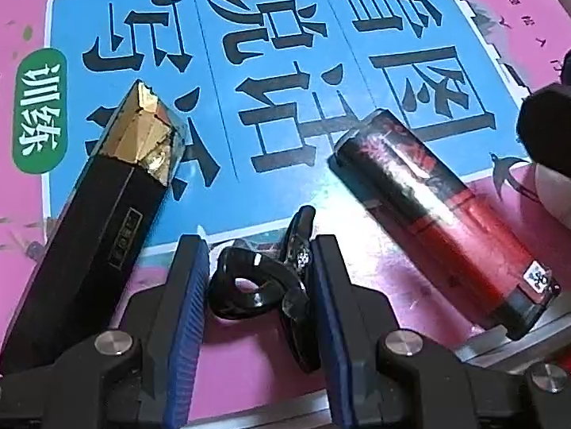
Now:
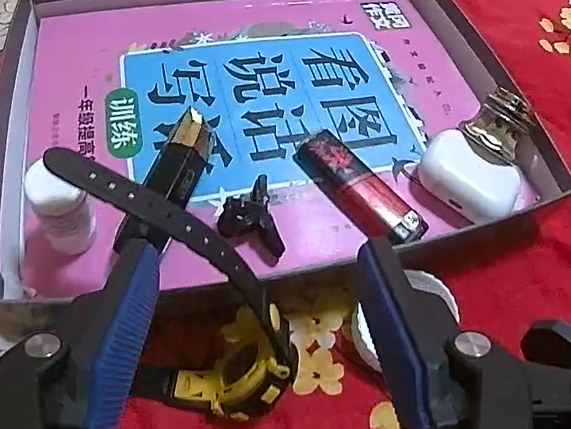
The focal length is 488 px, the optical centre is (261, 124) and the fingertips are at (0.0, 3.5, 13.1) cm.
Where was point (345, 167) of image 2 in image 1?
[424, 183]
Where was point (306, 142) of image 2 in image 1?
[352, 136]
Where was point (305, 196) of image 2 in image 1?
[351, 239]
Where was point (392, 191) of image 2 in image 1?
[502, 222]
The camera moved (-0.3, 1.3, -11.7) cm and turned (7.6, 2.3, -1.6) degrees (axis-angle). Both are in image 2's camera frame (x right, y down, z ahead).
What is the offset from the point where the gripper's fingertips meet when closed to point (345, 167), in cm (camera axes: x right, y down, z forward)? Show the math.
In image 1: (424, 183)
Lens distortion: small
Without the rotation = (424, 183) rotated by (-7.6, -2.3, 1.6) degrees = (404, 253)
Disparity in y = 253 - 167 = 86 px
Pixels from centre = 253 - 124 = 129 px
Depth = (focal length · move down - pixels from centre · move ahead) / disparity = (488 · 1.3 - 129 · (-11.7)) / 86 = (634.4 - (-1509.3)) / 86 = 2143.7 / 86 = 24.9 cm
Right of the camera = (x - centre x) · depth / focal length = (345 - 261) · 24.9 / 488 = 4.3 cm
Down from the camera = (y - centre y) · depth / focal length = (167 - 124) · 24.9 / 488 = 2.2 cm
From the fingertips = (right, down, depth) - fingertips = (4.3, 2.2, 24.9) - (0.0, 3.5, 13.1) = (4.3, -1.3, 11.8) cm
Would closing now pinch that exact spot? no
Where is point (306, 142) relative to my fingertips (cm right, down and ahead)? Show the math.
In image 1: (352, 136)
Lens distortion: small
Without the rotation = (352, 136) rotated by (-7.6, -2.3, 1.6) degrees = (332, 203)
Disparity in y = 203 - 142 = 61 px
Pixels from centre = 203 - 124 = 79 px
Depth = (focal length · move down - pixels from centre · move ahead) / disparity = (488 · 1.3 - 79 · (-11.7)) / 61 = (634.4 - (-924.3)) / 61 = 1558.7 / 61 = 25.6 cm
Right of the camera = (x - centre x) · depth / focal length = (306 - 261) · 25.6 / 488 = 2.4 cm
Down from the camera = (y - centre y) · depth / focal length = (142 - 124) · 25.6 / 488 = 0.9 cm
From the fingertips = (right, down, depth) - fingertips = (2.4, 0.9, 25.6) - (0.0, 3.5, 13.1) = (2.4, -2.6, 12.5) cm
Would closing now pinch that exact spot? no
